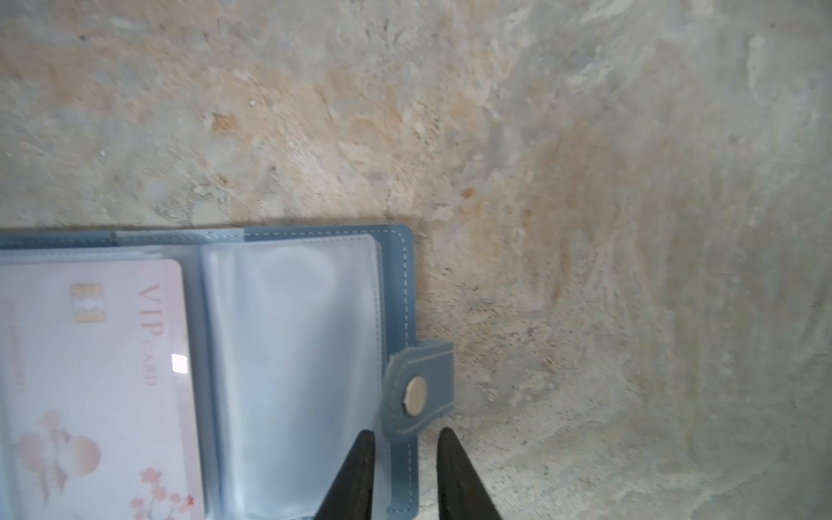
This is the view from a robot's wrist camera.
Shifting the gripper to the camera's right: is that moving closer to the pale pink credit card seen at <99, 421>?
no

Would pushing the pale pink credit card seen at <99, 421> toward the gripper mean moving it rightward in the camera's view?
yes

